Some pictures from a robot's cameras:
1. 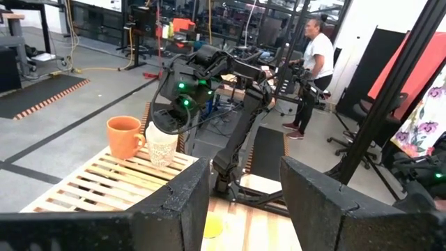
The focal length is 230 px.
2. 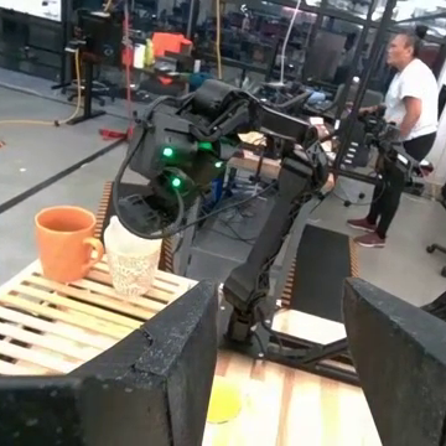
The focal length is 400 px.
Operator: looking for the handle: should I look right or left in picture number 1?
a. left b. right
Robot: a
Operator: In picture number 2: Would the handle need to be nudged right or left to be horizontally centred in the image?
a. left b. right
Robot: b
